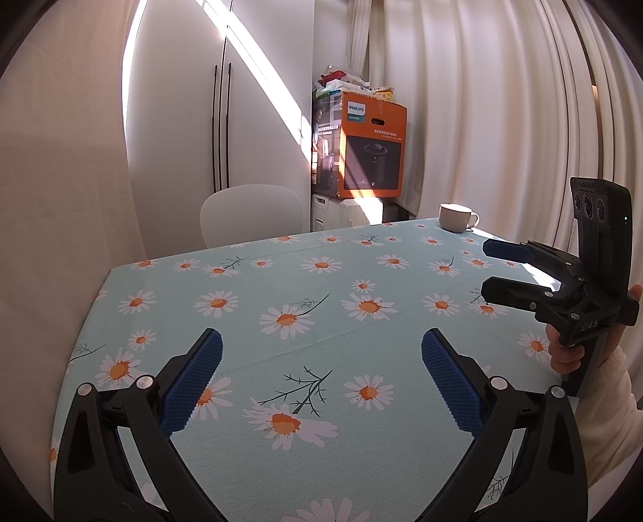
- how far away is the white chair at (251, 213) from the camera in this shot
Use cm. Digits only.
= 87.4
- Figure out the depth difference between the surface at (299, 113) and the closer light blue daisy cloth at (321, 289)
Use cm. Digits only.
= 80.5
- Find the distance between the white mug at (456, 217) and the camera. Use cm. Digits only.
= 61.6
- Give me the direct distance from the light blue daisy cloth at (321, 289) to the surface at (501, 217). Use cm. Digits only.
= 97.3
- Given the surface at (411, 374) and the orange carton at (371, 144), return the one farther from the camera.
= orange carton at (371, 144)
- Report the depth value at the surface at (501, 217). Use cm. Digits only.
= 86.2
